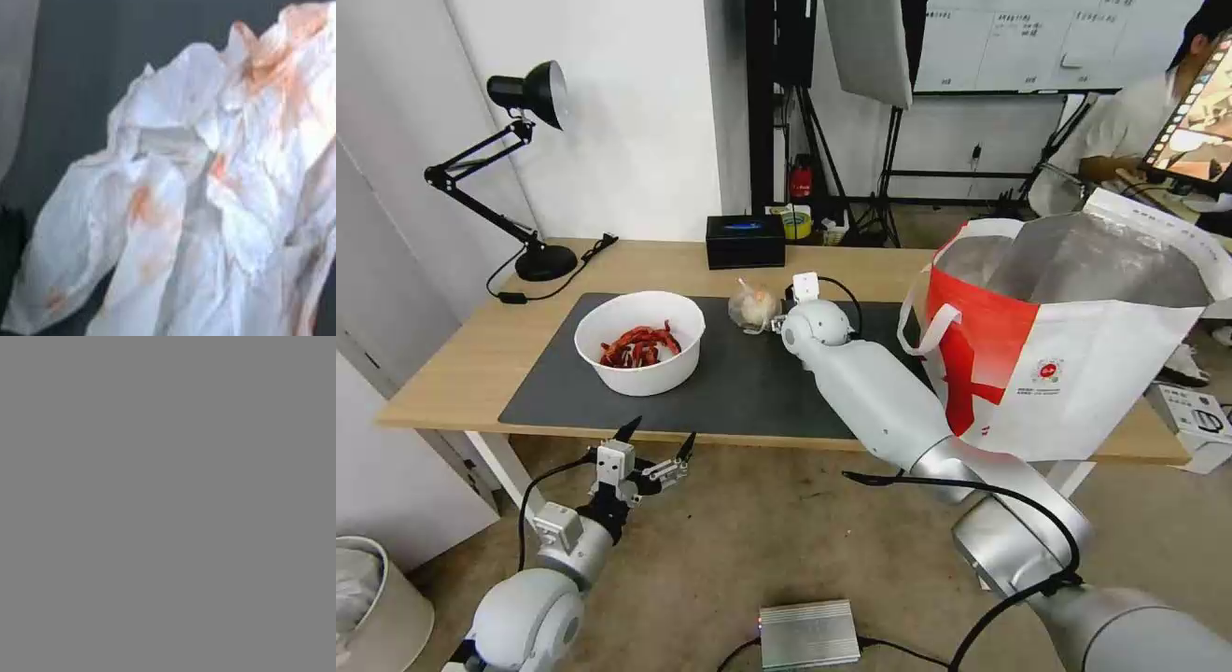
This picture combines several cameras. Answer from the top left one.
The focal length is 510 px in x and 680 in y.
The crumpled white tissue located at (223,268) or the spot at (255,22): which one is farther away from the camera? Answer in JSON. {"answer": "spot at (255,22)"}
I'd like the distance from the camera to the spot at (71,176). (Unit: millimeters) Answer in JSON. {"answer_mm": 116}
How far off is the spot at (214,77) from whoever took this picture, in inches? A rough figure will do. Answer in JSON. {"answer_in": 5}
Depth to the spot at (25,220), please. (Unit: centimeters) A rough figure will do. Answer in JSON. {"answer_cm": 13}
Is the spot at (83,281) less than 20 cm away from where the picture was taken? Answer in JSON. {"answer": true}
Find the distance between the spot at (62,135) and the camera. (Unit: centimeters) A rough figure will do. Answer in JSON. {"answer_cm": 14}
